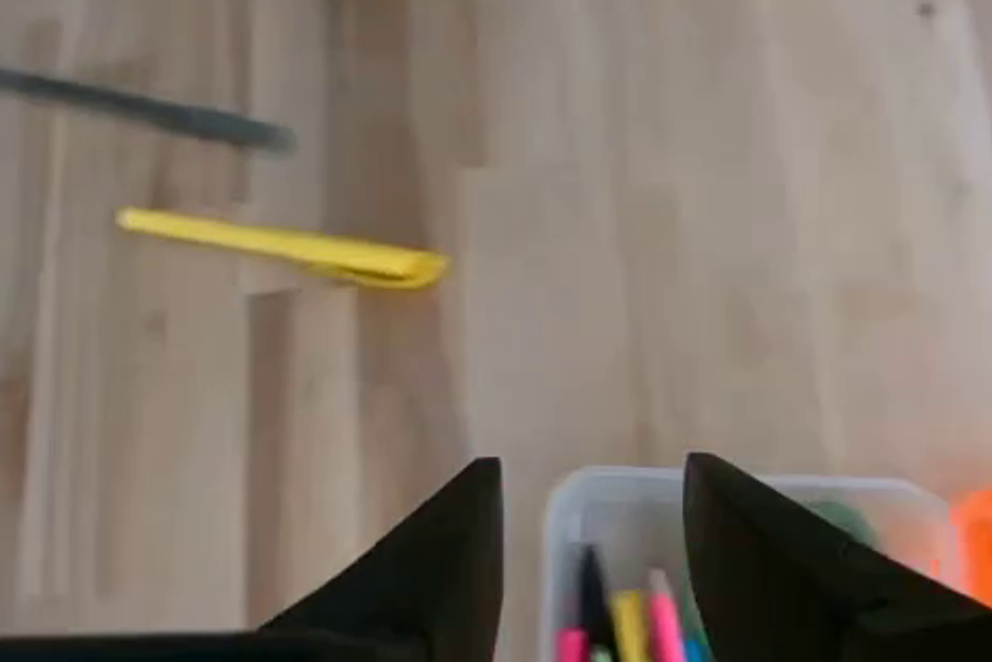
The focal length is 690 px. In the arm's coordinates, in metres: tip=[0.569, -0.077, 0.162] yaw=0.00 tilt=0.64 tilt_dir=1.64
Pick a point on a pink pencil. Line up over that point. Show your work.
Pink pencil: at (670, 658)
Where the gripper would land: (575, 525)
Gap right in the image ≈ 0.030 m
Gap up in the image ≈ -0.043 m
Image right, in the arm's axes = (cos(yaw), sin(yaw)) = (cos(0.00), sin(0.00)) = (1.000, 0.000)
Image up, in the arm's axes = (-sin(yaw), cos(yaw)) = (0.000, 1.000)
Move = gap right × image right + gap up × image up = 0.030 × (1.000, 0.000) + (-0.043) × (0.000, 1.000) = (0.030, -0.043) m
Target = tip + move = (0.569, -0.077) + (0.030, -0.043) = (0.599, -0.120) m
Distance to move = √(0.030² + (-0.043)²) = 0.052 m
Lined up to begin with (within 0.02 m)? 0.052 ≥ 0.02, so no
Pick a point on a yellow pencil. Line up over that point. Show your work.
Yellow pencil: at (376, 265)
Where the gripper would land: (575, 525)
Gap right in the image ≈ -0.075 m
Gap up in the image ≈ 0.098 m
Image right, in the arm's axes = (cos(yaw), sin(yaw)) = (cos(0.00), sin(0.00)) = (1.000, 0.000)
Image up, in the arm's axes = (-sin(yaw), cos(yaw)) = (0.000, 1.000)
Move = gap right × image right + gap up × image up = -0.075 × (1.000, 0.000) + 0.098 × (0.000, 1.000) = (-0.075, 0.098) m
Target = tip + move = (0.569, -0.077) + (-0.075, 0.098) = (0.494, 0.021) m
Distance to move = √((-0.075)² + 0.098²) = 0.123 m
Lined up to begin with (within 0.02 m)? 0.123 ≥ 0.02, so no
